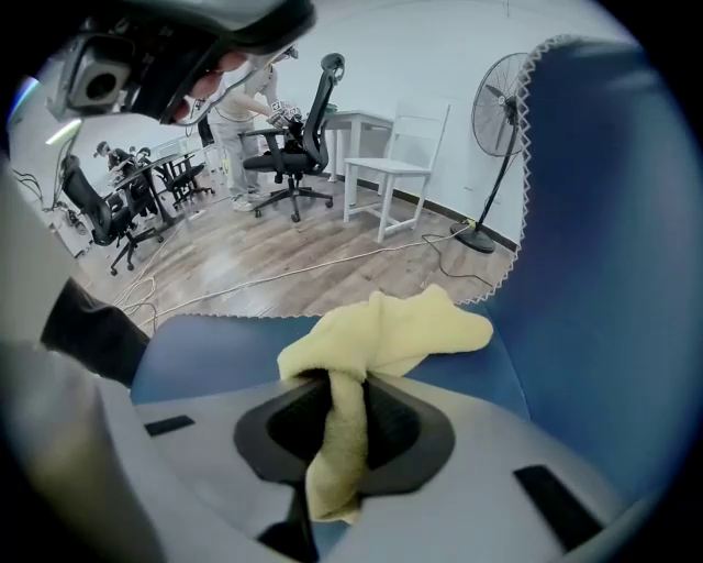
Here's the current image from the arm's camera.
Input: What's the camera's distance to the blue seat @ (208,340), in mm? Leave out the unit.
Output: 116
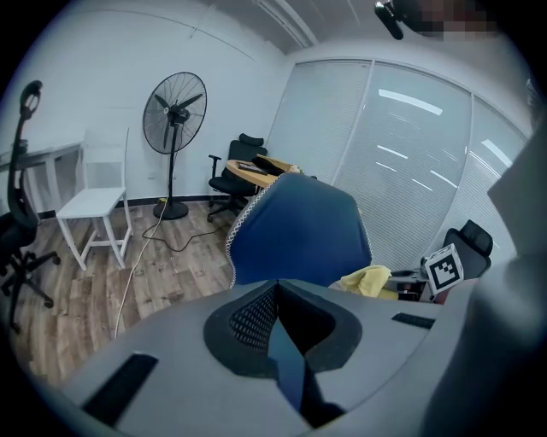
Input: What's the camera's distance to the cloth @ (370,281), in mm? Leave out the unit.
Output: 252
